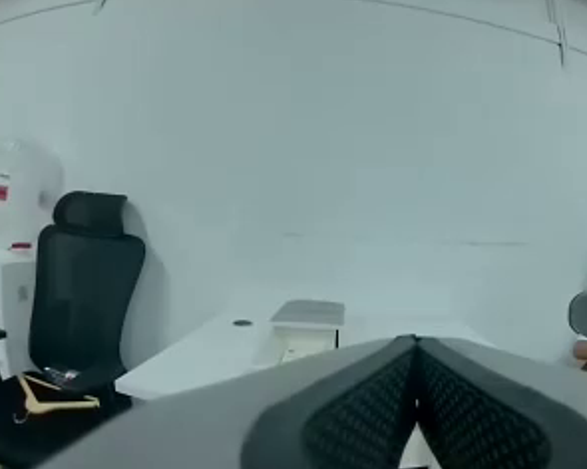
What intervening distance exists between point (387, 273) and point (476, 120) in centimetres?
75.7

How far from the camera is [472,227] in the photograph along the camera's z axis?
1.04 meters

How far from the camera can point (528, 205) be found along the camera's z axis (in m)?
0.99

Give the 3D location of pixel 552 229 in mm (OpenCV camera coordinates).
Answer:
(1090, 11, 969)

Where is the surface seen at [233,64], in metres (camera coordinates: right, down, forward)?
(-0.292, -0.697, 1.216)

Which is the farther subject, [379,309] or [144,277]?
[144,277]

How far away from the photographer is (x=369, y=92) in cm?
111.6

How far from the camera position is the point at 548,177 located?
971 mm

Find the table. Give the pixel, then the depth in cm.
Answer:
(231, 348), 85.5 cm

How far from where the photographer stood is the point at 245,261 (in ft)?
3.91

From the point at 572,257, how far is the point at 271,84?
1.53 meters

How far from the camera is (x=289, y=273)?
3.813 feet

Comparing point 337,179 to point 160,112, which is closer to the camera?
point 337,179

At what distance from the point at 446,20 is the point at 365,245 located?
1123mm

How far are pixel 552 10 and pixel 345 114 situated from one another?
54.62 inches

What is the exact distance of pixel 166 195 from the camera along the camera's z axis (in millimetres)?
1251

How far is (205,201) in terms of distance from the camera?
122.0cm
